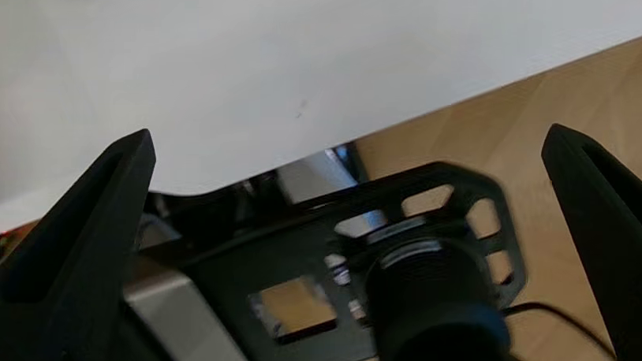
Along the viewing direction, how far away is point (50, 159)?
The depth is 28.0 cm.

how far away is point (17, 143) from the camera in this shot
27.3 cm or so.

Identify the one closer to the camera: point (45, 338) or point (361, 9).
I'd say point (45, 338).

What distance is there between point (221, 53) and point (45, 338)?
Straight line: 22.6 cm.

